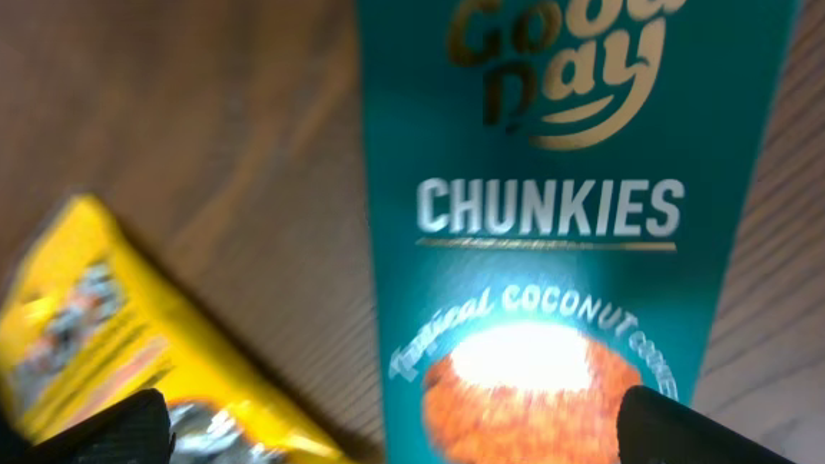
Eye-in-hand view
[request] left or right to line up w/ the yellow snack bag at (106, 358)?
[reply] That's left.
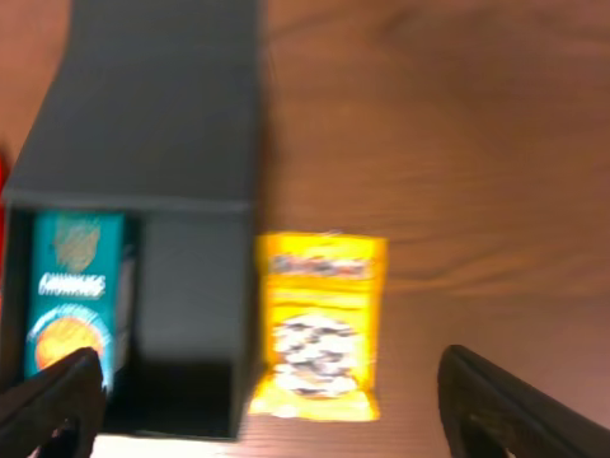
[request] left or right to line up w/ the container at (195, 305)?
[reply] That's left.
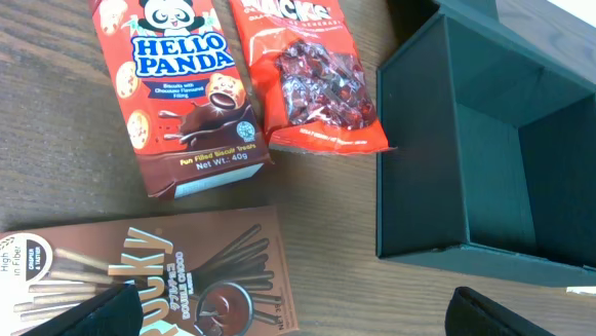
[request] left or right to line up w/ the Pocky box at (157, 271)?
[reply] That's left.
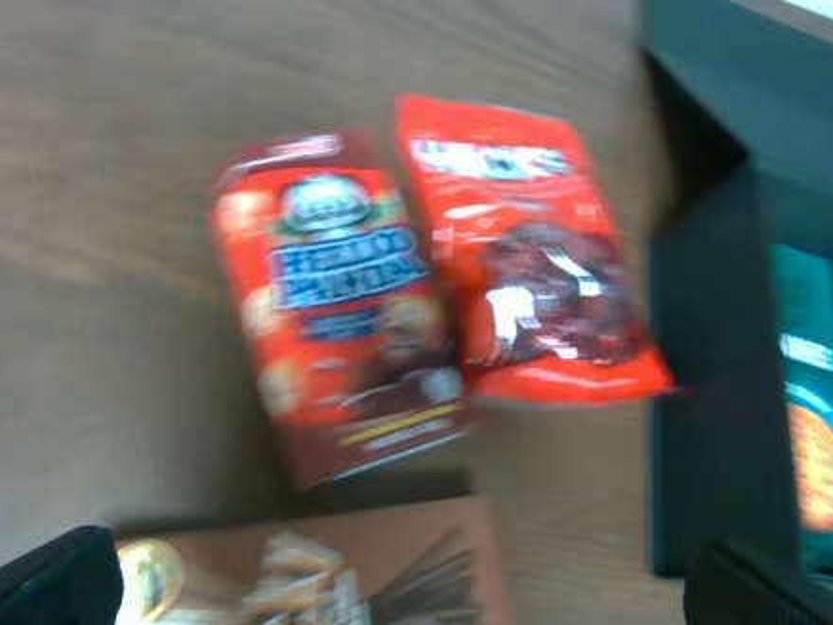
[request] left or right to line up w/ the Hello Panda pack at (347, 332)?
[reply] That's left.
